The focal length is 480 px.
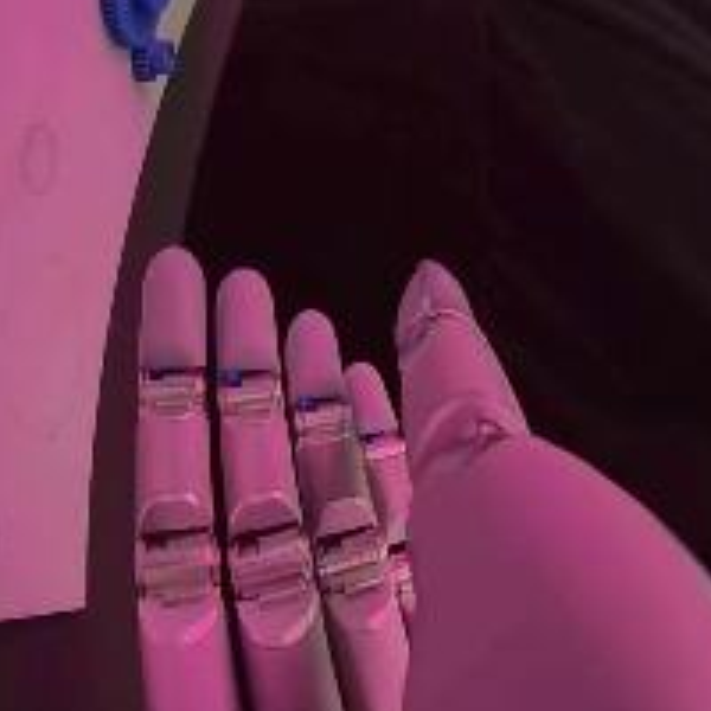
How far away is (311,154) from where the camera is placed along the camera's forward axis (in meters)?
0.783

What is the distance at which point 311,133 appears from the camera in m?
0.795

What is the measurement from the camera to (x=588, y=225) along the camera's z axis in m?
0.776

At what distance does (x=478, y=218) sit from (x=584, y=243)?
0.639ft

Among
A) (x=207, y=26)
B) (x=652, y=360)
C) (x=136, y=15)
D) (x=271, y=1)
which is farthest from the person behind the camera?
(x=271, y=1)

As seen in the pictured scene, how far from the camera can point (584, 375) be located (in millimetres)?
700

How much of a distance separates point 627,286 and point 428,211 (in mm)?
364

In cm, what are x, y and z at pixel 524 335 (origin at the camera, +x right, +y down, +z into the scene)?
(25.6, -2.8, 71.0)

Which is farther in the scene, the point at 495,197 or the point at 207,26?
the point at 495,197

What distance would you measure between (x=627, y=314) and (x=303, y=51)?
2.269 ft

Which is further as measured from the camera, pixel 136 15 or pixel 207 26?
pixel 207 26

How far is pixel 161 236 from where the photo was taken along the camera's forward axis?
1.197 feet

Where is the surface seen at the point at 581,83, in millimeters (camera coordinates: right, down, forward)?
(429, -469, 874)

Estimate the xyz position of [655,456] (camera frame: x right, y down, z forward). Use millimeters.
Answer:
(484, 125, 670)

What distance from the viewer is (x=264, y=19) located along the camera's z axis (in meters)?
0.872

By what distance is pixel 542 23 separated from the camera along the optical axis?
0.914 m

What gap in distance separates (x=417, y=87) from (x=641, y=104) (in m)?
0.501

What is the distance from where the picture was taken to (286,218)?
0.750 metres

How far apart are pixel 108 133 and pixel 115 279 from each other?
74 millimetres

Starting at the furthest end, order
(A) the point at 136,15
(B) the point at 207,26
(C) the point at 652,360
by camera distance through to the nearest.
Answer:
(C) the point at 652,360
(B) the point at 207,26
(A) the point at 136,15

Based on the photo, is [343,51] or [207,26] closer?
[207,26]

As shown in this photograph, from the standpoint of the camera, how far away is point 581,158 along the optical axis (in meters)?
0.818

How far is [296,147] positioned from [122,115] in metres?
0.505
